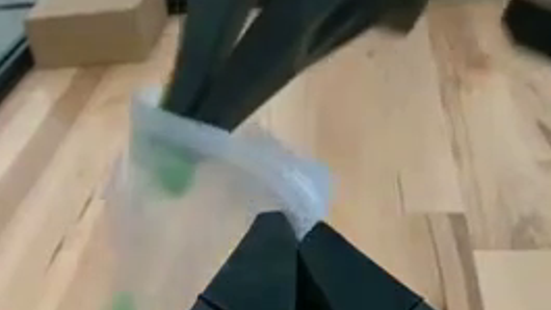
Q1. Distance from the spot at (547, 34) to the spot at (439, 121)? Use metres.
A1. Just about 0.279 meters.

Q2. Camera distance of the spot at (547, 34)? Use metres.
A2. 0.192 meters or so.

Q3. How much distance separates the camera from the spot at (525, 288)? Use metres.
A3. Close to 0.338 meters.

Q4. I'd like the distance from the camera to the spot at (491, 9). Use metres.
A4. I'd say 0.606 meters.

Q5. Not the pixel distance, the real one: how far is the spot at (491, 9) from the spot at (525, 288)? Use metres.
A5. Somewhere around 0.338 meters.

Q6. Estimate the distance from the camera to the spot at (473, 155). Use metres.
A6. It's 0.433 meters away.

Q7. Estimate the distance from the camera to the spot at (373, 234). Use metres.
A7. It's roughly 0.381 meters from the lens.

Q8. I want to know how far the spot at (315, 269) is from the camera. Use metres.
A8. 0.085 meters, roughly.

